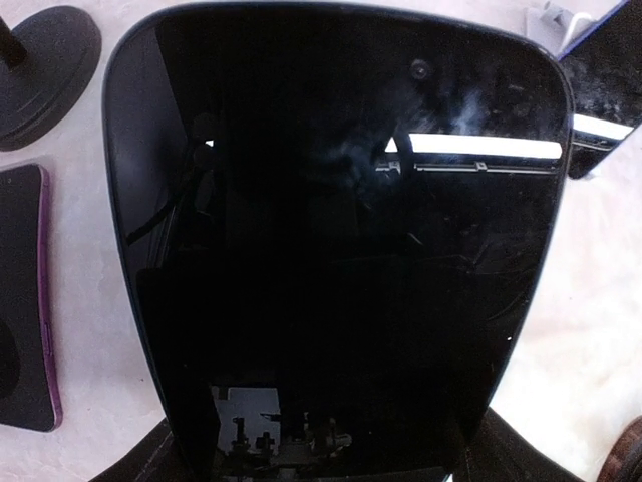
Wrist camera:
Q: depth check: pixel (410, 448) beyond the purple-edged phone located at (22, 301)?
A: no
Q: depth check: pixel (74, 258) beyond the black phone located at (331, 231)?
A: yes
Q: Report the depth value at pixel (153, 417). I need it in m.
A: approximately 0.144 m
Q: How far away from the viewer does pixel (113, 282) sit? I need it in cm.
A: approximately 15.4 cm
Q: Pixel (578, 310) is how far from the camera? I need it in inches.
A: approximately 6.9 in
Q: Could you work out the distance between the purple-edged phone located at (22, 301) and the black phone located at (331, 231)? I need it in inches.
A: approximately 7.2 in
